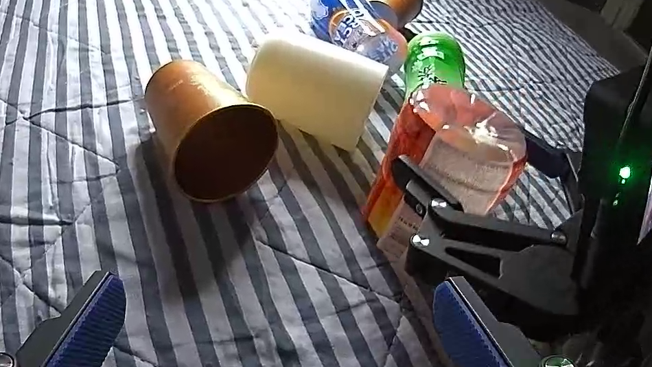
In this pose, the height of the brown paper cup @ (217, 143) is 0.069 m.
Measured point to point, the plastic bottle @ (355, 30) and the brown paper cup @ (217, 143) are 0.193 m apart.
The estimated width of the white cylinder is 0.095 m.
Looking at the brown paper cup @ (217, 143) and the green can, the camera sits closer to the brown paper cup.
